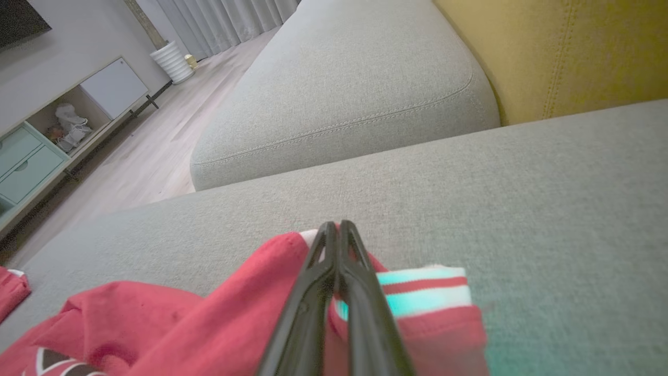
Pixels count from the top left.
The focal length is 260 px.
Operator: Depth estimate for the spot at pixel <419, 21>, please. Answer in a sentence.
Robot: That's 0.510 m.
Operator: depth from camera for the spot at pixel <394, 141>
Tell me briefly.
Robot: 0.376 m from the camera.
Operator: Which one's further back, the spot at pixel <302, 221> or the spot at pixel <175, 143>? Tell me briefly.
Robot: Farther: the spot at pixel <175, 143>
Operator: Hey, which is nearer the camera, the spot at pixel <379, 36> or the spot at pixel <147, 124>? Answer in a sentence.
Robot: That's the spot at pixel <379, 36>.
